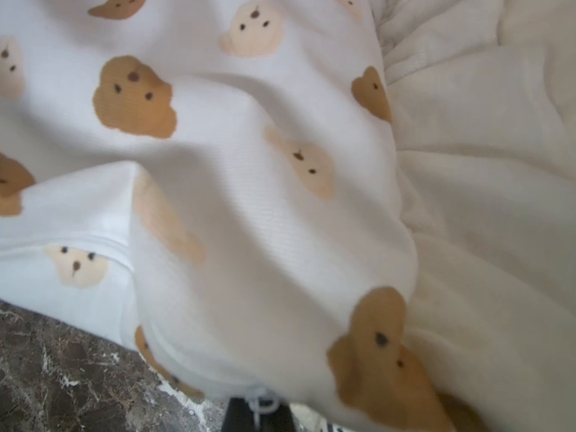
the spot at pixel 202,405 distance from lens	27.5 cm
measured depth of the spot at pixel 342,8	18.5 cm
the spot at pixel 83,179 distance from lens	9.0 cm
